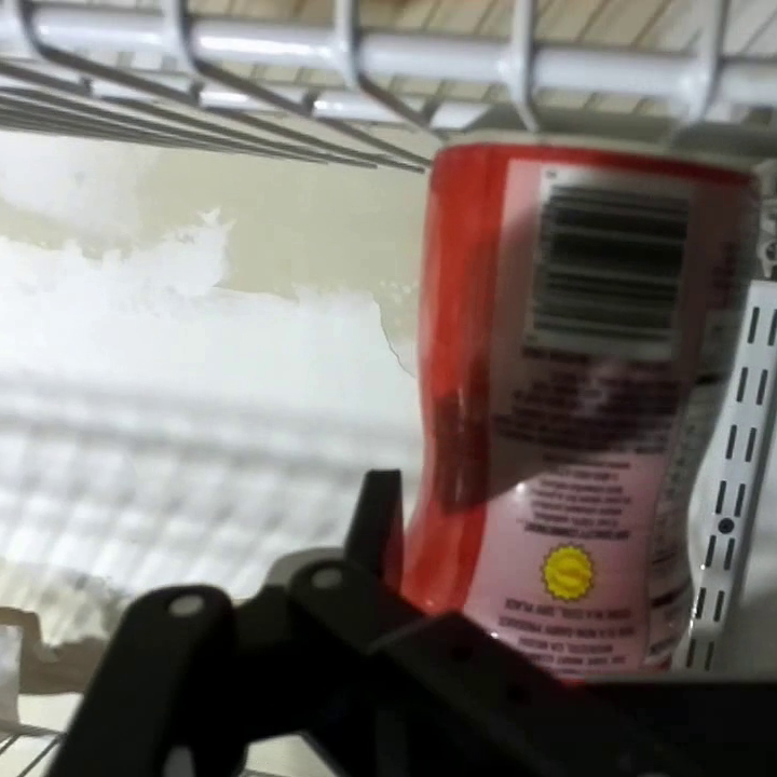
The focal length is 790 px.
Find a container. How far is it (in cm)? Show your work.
Position in the image: (583, 410)
Opposite edges: (420, 397), (712, 424)
Span in pixels = √((712 - 420)² + (424 - 397)²) = 293 px
Real span ≈ 6.1 cm
Distance = focal length · real span / span in pixels = 790 · 6.1 / 293 = 16.4 cm
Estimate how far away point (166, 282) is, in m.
0.487
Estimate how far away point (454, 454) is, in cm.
16.5
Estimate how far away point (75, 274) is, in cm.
49.5
